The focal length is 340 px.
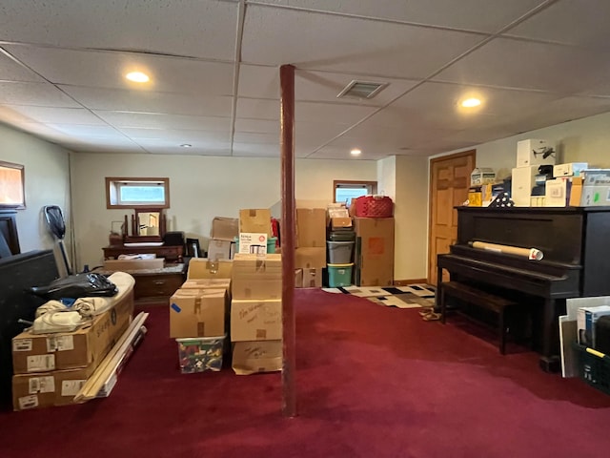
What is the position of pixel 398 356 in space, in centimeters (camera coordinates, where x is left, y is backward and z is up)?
(-81, -291, -109)

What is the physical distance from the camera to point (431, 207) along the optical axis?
5445 mm

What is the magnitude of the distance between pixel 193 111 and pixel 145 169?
2947 millimetres

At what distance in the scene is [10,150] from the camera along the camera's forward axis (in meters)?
3.60

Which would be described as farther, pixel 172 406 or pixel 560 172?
pixel 560 172

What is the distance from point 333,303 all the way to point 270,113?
257 cm

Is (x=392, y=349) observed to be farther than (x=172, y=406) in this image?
Yes

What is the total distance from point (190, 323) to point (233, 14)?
2077 mm

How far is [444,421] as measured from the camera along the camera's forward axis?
2.03 meters

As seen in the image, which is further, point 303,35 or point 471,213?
point 471,213

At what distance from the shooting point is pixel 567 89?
2373 millimetres

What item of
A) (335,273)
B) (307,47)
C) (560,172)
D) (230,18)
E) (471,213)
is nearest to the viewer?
(230,18)

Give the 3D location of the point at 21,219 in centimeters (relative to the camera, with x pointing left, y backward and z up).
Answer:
(317, -379, 10)

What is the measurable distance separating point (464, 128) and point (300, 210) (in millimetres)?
2586

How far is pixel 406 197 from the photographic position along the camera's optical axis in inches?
216

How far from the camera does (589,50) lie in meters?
1.79

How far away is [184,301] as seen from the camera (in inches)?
102

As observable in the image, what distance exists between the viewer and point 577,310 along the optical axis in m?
2.55

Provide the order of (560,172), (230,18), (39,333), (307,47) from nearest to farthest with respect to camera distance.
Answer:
(230,18), (307,47), (39,333), (560,172)

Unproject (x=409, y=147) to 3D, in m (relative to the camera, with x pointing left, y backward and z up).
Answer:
(-1.44, -4.67, 1.12)

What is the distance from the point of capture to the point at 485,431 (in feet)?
6.33

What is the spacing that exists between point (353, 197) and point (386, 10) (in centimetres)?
495

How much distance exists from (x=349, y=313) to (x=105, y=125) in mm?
3355
